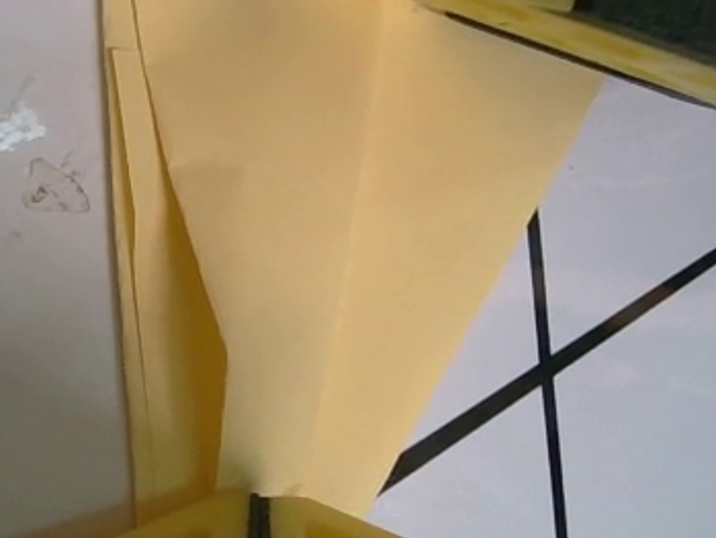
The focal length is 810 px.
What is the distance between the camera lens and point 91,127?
0.258ft

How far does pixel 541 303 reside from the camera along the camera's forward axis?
14.5cm

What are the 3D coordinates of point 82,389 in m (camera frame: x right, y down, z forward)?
(-0.028, 0.012, 0.081)

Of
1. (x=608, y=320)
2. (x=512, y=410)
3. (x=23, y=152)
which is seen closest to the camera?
(x=23, y=152)

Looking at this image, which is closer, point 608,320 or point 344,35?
point 344,35

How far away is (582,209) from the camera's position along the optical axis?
15.3 centimetres

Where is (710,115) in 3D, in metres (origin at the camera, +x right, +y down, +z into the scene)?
(0.079, -0.035, 0.193)

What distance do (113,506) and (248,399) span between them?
0.066ft

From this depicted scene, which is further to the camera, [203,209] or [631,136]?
[631,136]

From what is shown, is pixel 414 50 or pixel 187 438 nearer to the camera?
pixel 187 438

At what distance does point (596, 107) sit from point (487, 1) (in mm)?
86

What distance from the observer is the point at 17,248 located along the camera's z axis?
2.91 inches

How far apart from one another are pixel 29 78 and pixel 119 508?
0.150ft

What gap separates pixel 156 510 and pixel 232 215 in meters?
0.034

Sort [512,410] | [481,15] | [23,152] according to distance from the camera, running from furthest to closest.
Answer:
[512,410] → [481,15] → [23,152]

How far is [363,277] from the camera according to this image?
111mm

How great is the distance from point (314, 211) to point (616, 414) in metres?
0.094

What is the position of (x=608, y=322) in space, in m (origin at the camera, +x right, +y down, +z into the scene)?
(0.047, 0.010, 0.163)

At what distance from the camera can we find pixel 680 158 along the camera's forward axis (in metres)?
0.183

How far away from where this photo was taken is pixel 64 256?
7.8 cm

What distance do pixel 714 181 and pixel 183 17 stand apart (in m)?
0.150

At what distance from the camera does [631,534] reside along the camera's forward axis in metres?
0.177

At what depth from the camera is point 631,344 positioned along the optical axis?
17.1 cm
